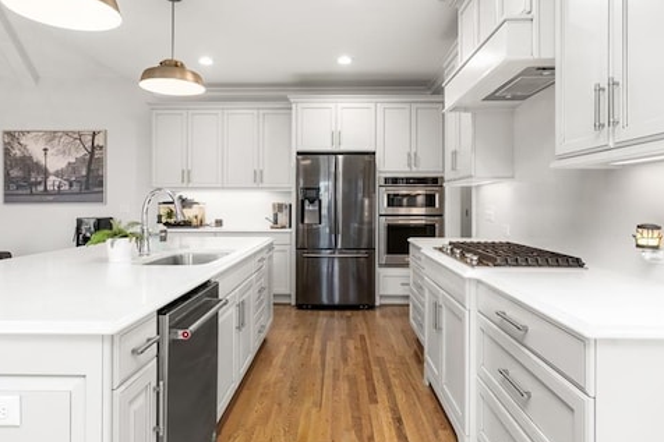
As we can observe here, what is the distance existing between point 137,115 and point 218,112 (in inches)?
48.0

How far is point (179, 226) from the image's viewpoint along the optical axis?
5271 millimetres

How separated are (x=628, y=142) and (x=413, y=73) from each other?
3835 millimetres

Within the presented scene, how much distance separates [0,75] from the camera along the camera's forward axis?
552 centimetres

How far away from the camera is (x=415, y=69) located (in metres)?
4.69

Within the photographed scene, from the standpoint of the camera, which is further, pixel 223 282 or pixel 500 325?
pixel 223 282

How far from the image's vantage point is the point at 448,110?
276cm

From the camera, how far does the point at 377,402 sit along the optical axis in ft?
8.56

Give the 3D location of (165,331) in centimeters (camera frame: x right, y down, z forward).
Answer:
(-58, 38, 147)

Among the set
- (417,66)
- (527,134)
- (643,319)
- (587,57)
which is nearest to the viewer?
(643,319)

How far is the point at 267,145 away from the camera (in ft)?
17.3

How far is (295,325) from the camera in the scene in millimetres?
4254

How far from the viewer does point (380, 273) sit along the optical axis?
494 cm

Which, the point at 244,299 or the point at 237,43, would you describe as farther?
the point at 237,43

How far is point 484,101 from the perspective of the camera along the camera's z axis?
2.64 m

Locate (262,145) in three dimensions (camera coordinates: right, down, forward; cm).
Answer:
(-88, -97, 528)

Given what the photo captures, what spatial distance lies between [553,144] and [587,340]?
61.2 inches

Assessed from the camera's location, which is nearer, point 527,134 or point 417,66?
point 527,134

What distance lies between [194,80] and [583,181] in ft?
7.97

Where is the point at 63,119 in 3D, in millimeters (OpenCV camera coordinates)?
(-3637, -1389, 5582)

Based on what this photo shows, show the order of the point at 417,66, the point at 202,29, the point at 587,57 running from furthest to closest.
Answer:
the point at 417,66 > the point at 202,29 > the point at 587,57

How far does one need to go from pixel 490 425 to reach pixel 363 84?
4.36 m

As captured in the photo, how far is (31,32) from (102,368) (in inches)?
216
